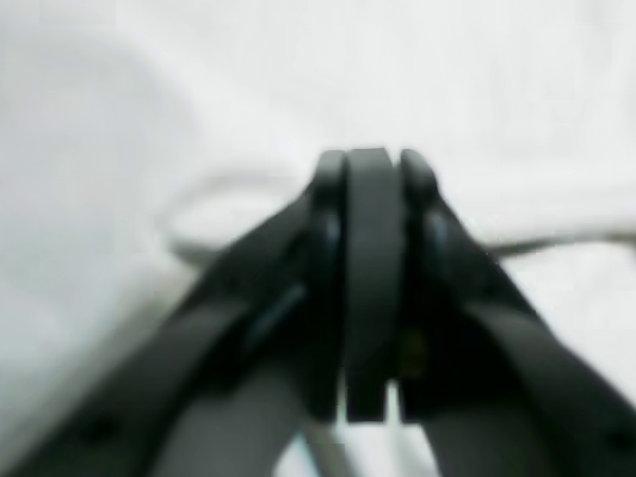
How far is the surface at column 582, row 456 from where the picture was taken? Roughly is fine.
60 mm
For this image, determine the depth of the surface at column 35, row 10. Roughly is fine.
155 mm
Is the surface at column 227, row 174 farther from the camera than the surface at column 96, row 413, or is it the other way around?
the surface at column 227, row 174
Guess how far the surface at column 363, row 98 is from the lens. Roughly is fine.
189 mm
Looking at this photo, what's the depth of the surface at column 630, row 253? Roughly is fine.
229 mm
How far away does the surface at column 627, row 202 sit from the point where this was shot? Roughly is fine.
227 mm
